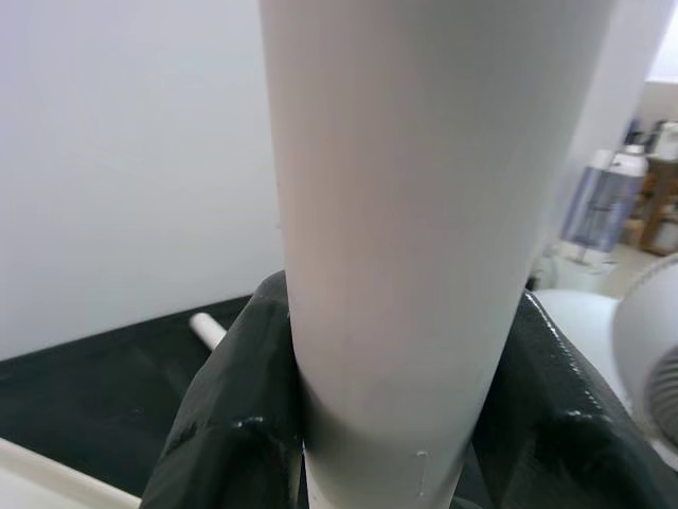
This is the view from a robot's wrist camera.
1. Compute the norm of the vector from the spot at pixel (480, 379) to the spot at pixel (387, 481). [centimeters] Roughly is fine. Number only.
2
2. In this picture, how far from the camera is the spot at pixel (359, 119) in centimeters? Roughly is fine. Number only.
5
3. What's the distance from my viewpoint to the spot at pixel (331, 471) in centimeters? Roughly is fine. Number only.
7
